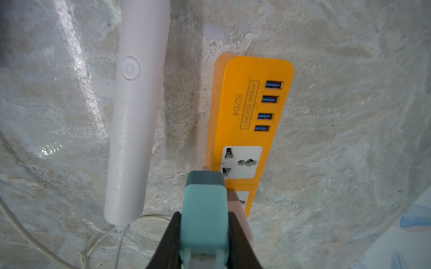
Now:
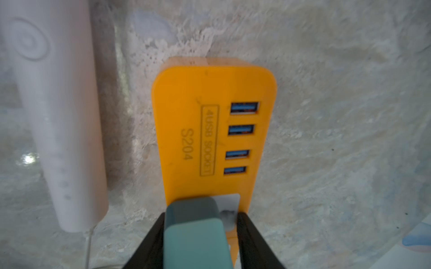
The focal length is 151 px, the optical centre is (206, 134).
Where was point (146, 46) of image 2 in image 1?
[210, 45]
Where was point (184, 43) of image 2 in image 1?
[233, 43]
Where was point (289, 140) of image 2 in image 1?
[299, 116]
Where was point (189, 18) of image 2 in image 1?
[238, 27]
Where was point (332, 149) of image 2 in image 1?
[332, 125]
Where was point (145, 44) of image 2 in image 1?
[209, 43]
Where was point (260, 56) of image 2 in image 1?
[281, 52]
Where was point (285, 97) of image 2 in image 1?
[297, 82]
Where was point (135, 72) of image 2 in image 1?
[200, 61]
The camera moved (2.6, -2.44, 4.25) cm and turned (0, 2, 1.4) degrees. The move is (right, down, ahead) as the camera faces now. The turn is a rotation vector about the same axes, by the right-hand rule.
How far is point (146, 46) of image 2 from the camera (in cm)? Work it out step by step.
Same point in image 1: (210, 45)
Lens distortion: small, but non-square pixels can throw off triangulation
Depth ≈ 7.2 cm
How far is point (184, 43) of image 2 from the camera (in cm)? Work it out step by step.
Same point in image 1: (233, 43)
Lens distortion: small, but non-square pixels can throw off triangulation
Depth ≈ 7.4 cm
